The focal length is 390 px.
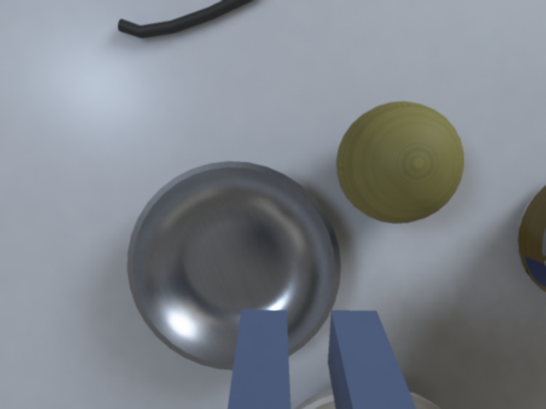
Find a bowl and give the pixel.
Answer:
[231,259]

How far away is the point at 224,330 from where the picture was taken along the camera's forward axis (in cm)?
21.3

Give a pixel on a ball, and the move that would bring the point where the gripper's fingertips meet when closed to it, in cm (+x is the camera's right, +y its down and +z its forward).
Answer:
[400,162], offset (4.1, -5.6, 3.7)

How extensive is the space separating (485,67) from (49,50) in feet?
0.764

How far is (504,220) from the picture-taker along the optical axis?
0.695 feet

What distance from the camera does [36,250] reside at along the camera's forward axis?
22.0cm

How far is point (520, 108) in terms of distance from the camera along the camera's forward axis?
0.205 metres

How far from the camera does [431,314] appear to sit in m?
0.219

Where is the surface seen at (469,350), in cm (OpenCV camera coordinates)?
(11.2, 8.3, 22.0)

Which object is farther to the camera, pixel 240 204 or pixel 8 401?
pixel 8 401

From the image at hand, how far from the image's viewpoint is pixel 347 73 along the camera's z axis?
0.206 metres

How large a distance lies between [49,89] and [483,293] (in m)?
0.265

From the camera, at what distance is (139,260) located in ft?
0.654

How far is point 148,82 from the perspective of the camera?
0.209 m

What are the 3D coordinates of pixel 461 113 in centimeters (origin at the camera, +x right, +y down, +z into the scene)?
(10.1, -4.9, 20.6)

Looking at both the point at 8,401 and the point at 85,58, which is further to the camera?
the point at 8,401

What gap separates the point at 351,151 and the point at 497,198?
100 millimetres

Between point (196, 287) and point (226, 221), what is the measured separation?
4.1cm
